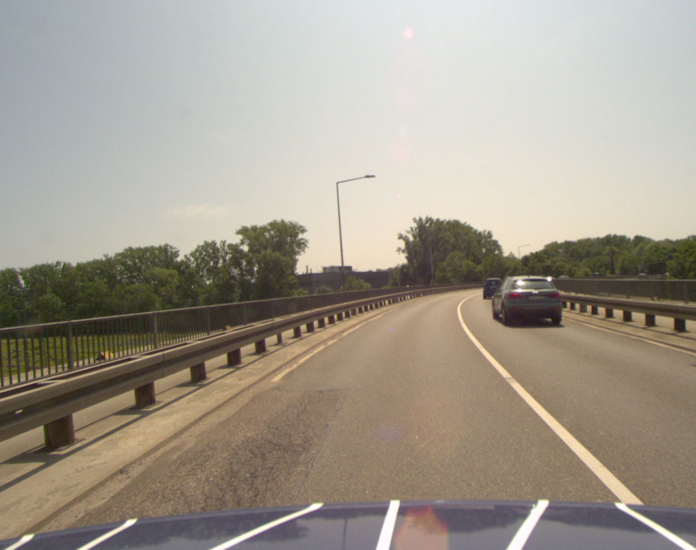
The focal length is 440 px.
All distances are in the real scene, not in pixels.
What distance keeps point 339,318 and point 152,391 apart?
12191 mm

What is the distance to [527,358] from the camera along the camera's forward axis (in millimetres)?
8899

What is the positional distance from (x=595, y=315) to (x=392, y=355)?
8.82 meters

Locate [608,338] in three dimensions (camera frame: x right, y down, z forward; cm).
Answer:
(700, 169, 1098)

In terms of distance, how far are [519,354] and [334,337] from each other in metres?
5.46

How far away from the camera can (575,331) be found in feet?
41.5

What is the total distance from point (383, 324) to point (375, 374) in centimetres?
923

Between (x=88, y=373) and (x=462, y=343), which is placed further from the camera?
(x=462, y=343)

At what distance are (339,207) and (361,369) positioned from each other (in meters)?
22.5

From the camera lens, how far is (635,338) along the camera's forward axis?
1025 centimetres

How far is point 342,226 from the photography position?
30.0 meters

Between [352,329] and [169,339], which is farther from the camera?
[352,329]

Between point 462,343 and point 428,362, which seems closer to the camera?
point 428,362

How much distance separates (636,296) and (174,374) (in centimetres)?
1770

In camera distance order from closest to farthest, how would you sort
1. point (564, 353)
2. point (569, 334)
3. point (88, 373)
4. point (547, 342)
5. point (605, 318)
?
point (88, 373) → point (564, 353) → point (547, 342) → point (569, 334) → point (605, 318)

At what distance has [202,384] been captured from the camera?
6.94 meters

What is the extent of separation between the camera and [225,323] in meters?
14.1

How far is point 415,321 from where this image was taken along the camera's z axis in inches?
729

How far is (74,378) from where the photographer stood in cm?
825

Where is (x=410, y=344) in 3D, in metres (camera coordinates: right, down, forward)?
(1.67, 1.77, 11.10)

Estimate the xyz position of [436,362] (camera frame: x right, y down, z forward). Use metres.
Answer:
(1.90, 1.81, 8.99)

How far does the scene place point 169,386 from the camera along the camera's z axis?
5.65 meters

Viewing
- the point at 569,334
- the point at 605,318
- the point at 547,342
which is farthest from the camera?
the point at 605,318
